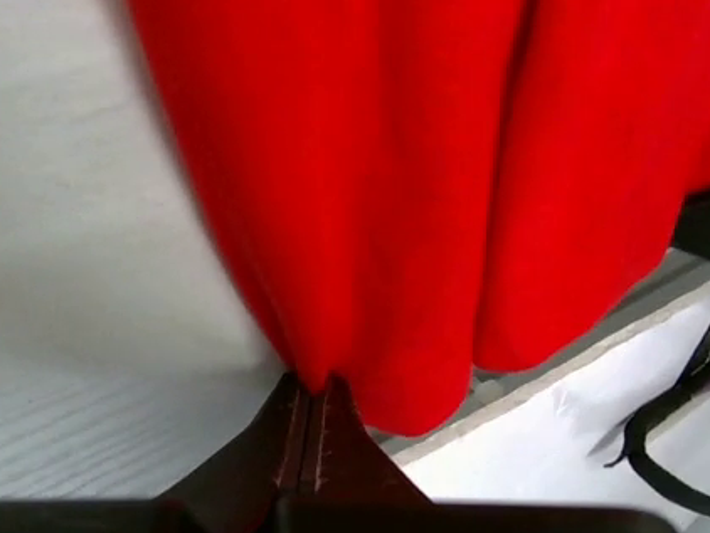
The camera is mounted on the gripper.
distance from camera to the surface at x=569, y=348: 234 mm
farther of the surface at x=582, y=131 and the surface at x=453, y=148: The surface at x=582, y=131
estimated depth of the surface at x=569, y=37: 135 mm
the surface at x=337, y=71 observed depth: 109 mm
depth reading for the surface at x=76, y=395: 111 mm
depth reading for the surface at x=707, y=291: 276 mm
